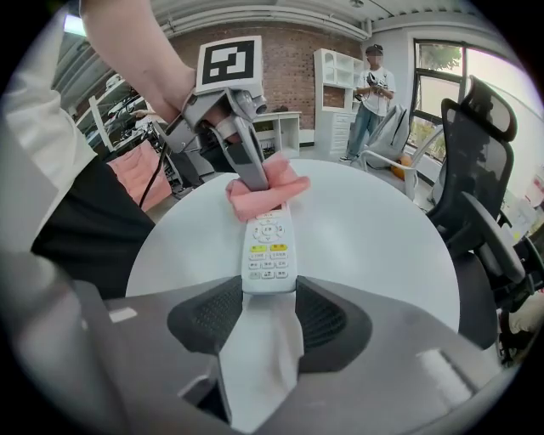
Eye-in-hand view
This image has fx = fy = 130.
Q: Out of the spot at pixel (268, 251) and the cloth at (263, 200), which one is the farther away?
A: The cloth at (263, 200).
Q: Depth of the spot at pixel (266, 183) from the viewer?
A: 16.5 centimetres.
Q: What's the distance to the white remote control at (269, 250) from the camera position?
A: 12.2 centimetres.
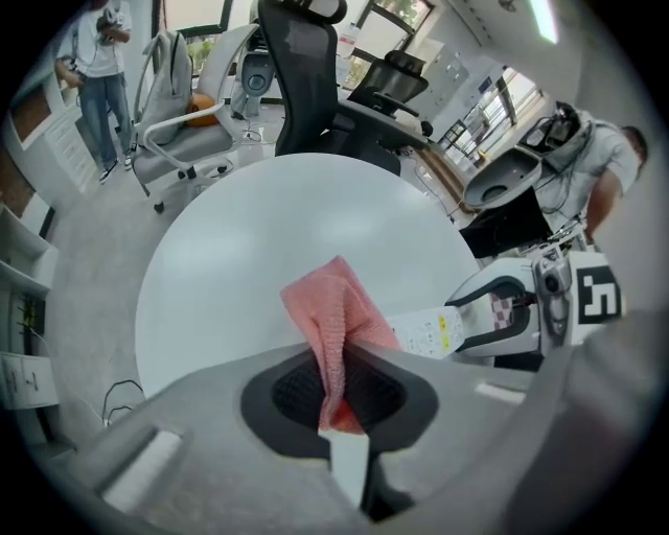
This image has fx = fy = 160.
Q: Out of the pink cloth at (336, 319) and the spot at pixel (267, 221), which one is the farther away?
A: The spot at pixel (267, 221).
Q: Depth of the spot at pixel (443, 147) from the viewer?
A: 257.1 centimetres.
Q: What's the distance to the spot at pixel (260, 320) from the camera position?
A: 11.8 centimetres.
